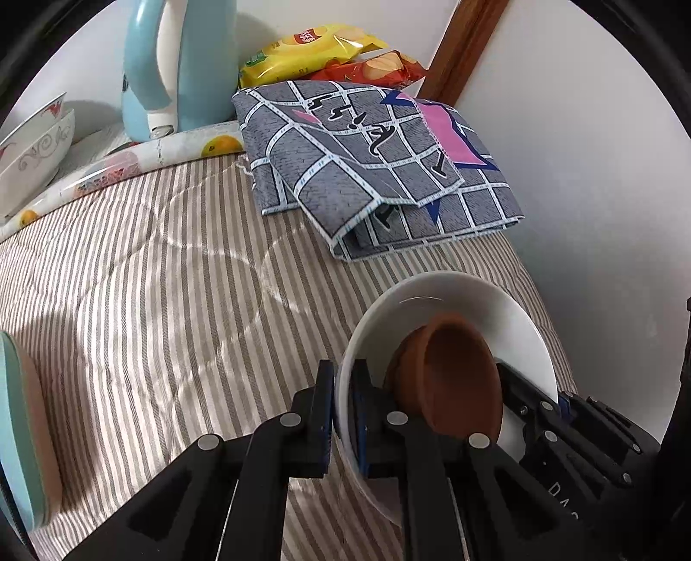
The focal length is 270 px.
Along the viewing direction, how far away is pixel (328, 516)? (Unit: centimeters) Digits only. 11.1
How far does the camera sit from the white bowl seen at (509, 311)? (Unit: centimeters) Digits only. 12.6
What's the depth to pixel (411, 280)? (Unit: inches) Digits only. 4.4
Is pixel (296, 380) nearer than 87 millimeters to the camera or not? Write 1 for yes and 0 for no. 0
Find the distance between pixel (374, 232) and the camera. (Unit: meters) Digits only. 0.192
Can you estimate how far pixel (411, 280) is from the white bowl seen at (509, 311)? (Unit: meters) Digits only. 0.066
